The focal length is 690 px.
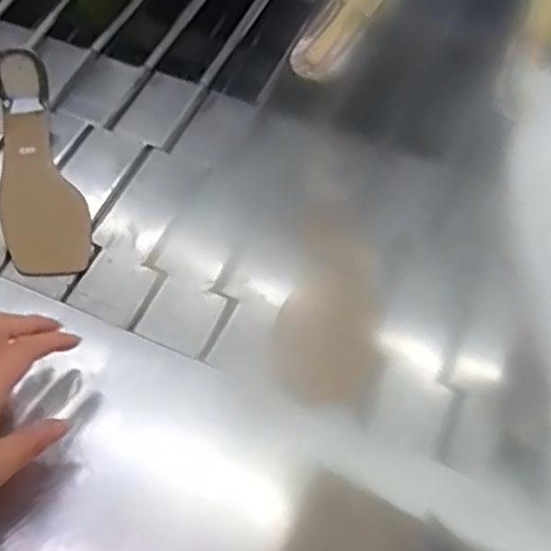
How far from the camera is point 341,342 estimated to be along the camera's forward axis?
549mm

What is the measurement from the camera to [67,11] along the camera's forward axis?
0.787 metres

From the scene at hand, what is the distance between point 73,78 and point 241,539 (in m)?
0.513

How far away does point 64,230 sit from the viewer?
1.948ft

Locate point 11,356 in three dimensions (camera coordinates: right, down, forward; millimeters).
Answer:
(-157, 48, 385)

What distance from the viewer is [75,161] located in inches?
25.57

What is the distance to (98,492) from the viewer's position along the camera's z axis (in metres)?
0.427

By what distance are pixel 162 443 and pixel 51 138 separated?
1.144 feet

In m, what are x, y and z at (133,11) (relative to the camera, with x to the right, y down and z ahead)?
(-0.169, -0.300, 0.811)

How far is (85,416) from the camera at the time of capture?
45.5 cm

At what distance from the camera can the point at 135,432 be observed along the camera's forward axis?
45.5cm

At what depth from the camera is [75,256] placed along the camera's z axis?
578mm

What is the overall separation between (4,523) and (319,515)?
20.7 centimetres

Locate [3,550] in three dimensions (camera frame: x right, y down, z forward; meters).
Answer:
(-0.173, 0.175, 0.399)

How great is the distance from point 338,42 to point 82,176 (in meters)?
0.285

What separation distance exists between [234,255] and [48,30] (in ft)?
1.248

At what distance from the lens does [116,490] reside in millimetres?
431
